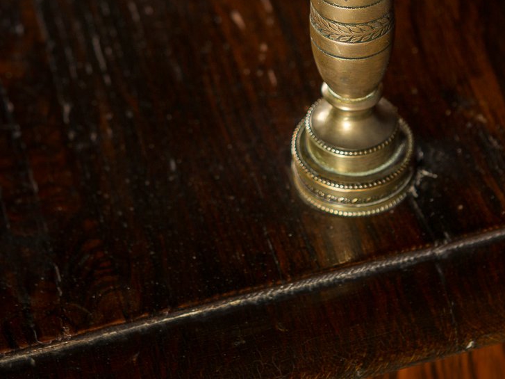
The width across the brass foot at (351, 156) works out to 3.7 cm.
